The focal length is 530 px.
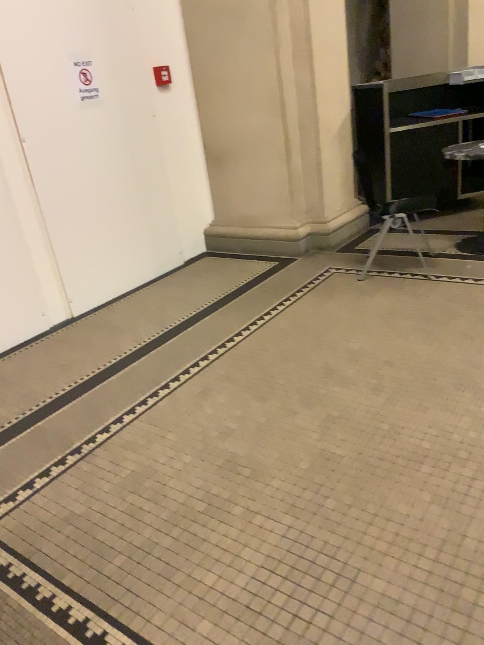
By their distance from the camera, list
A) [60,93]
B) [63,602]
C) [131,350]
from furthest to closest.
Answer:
[60,93] → [131,350] → [63,602]

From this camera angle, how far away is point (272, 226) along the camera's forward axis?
14.9ft

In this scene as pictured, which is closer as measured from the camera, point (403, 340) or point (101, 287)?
point (403, 340)

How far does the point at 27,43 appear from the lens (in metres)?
3.31

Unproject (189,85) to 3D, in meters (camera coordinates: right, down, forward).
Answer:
(-0.43, -1.93, 4.49)

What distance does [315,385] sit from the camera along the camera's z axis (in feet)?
8.30

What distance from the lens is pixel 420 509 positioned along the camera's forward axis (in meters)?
1.74

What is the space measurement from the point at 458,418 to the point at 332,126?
301 cm

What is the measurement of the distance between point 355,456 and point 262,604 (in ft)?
2.30

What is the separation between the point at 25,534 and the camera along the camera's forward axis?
1887 mm

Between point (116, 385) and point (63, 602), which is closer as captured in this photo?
point (63, 602)

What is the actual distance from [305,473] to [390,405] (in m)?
0.55

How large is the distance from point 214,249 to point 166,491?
3119mm

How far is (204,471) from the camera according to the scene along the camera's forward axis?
2068 mm

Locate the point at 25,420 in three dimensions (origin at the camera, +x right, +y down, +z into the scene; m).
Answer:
(-1.05, 0.51, 2.61)

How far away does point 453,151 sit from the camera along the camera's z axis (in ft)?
15.1

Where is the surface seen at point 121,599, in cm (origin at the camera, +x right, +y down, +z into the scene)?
(-35, 84, 158)

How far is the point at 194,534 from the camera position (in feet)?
5.84

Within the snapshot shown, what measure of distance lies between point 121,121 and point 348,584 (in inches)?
139

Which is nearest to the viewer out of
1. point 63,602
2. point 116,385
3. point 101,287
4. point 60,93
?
point 63,602

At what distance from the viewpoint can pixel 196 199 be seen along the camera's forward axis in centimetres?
480

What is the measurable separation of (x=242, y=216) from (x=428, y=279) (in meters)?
1.79
